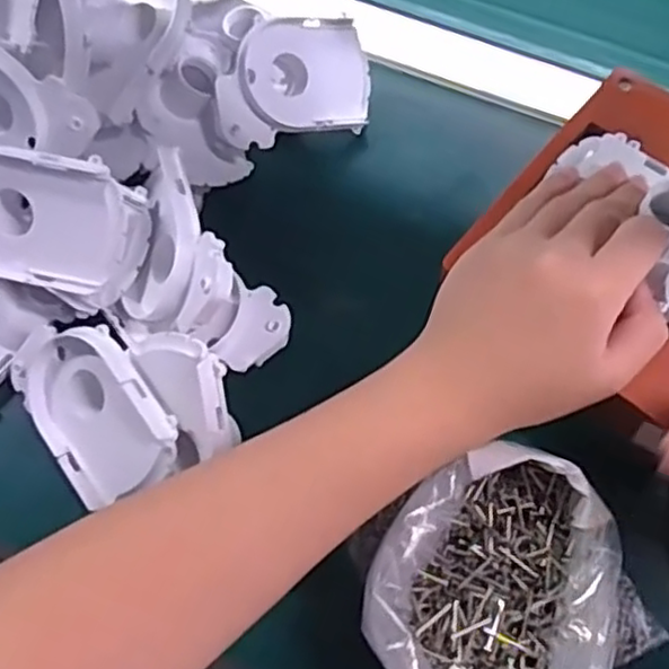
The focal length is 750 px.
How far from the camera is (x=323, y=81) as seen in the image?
1.409ft

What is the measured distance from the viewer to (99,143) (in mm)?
384

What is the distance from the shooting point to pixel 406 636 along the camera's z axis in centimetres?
29.8

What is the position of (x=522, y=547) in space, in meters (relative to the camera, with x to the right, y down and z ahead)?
(0.081, 0.090, 0.325)

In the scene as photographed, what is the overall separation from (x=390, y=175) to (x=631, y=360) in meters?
0.199

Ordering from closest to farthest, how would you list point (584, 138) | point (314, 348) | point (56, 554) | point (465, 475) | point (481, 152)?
1. point (56, 554)
2. point (465, 475)
3. point (584, 138)
4. point (314, 348)
5. point (481, 152)

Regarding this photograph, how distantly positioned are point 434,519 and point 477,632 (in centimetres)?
4.7

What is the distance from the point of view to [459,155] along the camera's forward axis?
442 millimetres

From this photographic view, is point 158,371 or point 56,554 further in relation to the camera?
point 158,371

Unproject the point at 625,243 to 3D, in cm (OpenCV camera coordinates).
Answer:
(11.5, -3.6, 29.2)

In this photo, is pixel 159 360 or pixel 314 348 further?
pixel 314 348

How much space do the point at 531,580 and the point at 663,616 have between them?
3.03 inches

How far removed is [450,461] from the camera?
1.032 ft

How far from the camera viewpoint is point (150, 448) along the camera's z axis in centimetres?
35.4

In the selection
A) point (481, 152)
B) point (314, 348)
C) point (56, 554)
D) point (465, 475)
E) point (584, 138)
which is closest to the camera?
point (56, 554)

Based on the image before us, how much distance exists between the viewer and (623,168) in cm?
34.3

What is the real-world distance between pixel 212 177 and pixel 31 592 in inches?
9.04

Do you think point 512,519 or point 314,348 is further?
point 314,348

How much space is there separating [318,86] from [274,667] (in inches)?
11.86

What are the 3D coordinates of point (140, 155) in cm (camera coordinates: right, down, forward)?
(-10.2, -9.5, 39.6)

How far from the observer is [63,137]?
0.368m

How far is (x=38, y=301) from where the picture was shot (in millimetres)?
403

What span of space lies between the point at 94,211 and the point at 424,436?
0.191 meters
